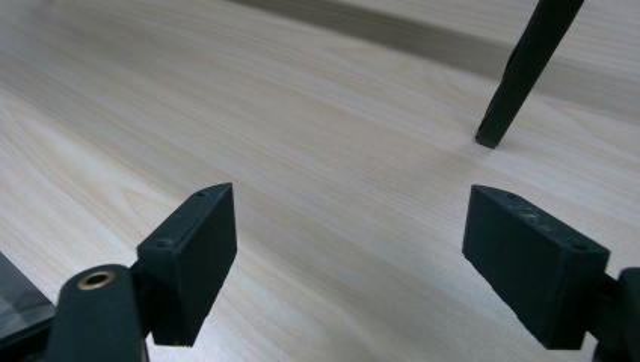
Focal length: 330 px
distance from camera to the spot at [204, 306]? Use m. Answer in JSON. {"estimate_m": 0.078}
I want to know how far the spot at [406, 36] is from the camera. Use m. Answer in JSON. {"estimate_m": 0.373}
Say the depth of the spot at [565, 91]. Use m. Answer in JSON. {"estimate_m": 0.309}
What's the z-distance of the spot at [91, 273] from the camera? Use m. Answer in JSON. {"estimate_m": 0.063}
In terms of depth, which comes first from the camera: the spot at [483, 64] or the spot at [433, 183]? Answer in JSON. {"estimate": "spot at [433, 183]"}
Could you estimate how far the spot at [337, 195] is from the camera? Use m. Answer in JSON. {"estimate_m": 0.258}
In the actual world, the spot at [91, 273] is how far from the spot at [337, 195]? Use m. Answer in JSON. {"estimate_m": 0.204}
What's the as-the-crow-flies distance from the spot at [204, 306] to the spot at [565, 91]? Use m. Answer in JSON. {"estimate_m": 0.367}
